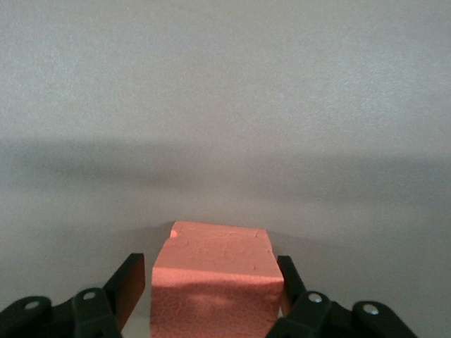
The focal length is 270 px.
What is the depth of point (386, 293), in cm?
18.1
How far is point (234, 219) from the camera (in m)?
0.172
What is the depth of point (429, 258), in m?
0.178
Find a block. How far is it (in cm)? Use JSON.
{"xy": [218, 279], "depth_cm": 11.9}
